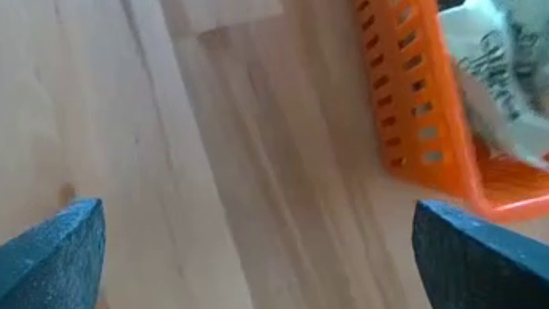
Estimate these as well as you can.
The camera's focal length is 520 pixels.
The axial distance from the jaws to the bin seen at column 414, row 50 is 5.3 cm.
In the photo, the bin seen at column 414, row 50 is found to the right of the gripper.
In the end effector frame, the vertical misalignment between the approach axis and the bin seen at column 414, row 50 is 2.5 cm up.
